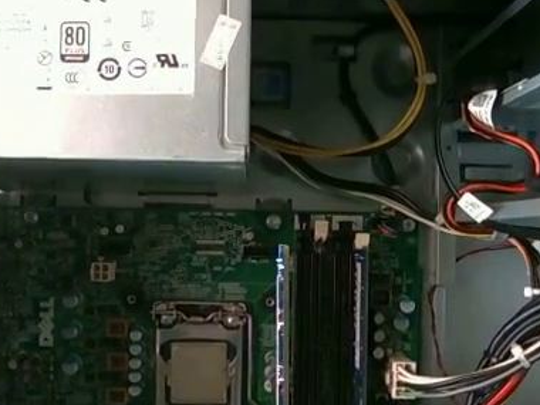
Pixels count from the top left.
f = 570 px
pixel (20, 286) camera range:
299 millimetres
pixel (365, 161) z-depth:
317 millimetres
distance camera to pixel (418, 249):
309 millimetres
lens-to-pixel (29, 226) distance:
301 millimetres
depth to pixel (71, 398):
296 millimetres
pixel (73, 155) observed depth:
163 millimetres
